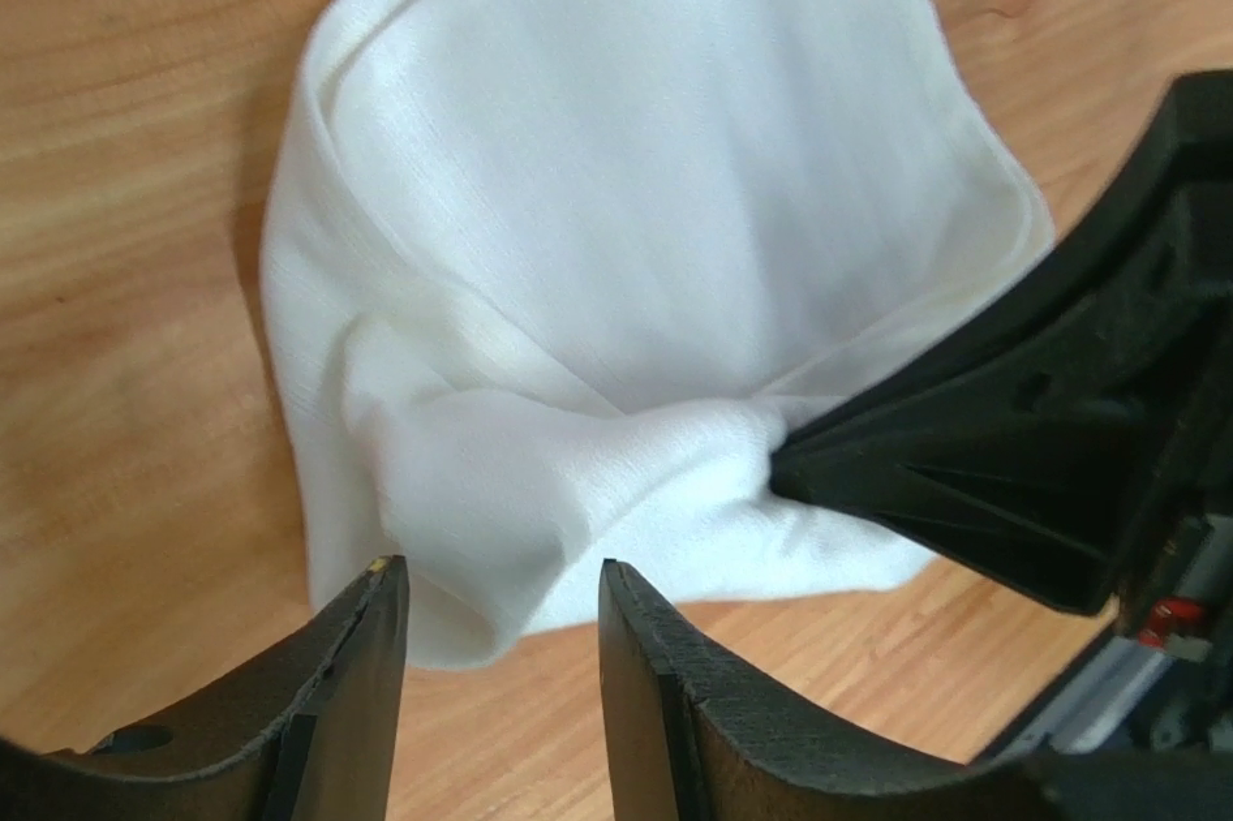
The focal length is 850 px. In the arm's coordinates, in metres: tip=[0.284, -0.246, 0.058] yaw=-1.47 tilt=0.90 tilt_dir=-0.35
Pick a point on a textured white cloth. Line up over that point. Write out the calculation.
Textured white cloth: pixel (648, 210)
Spot straight below the gripper: (452, 564)
Offset right in the picture ≈ 0.064 m
Offset up in the picture ≈ 0.080 m
Picture right, in the arm's axes = (cos(yaw), sin(yaw)) = (cos(-1.47), sin(-1.47)) = (0.101, -0.995)
Picture up, in the arm's axes = (-sin(yaw), cos(yaw)) = (0.995, 0.101)
Move = offset right × picture right + offset up × picture up = 0.064 × (0.101, -0.995) + 0.080 × (0.995, 0.101) = (0.086, -0.056) m
Goal = tip + move = (0.284, -0.246) + (0.086, -0.056) = (0.370, -0.302) m
Length of the move = √(0.086² + (-0.056)²) = 0.103 m
Lined up before the move (within 0.02 m)? 0.103 ≥ 0.02, so no
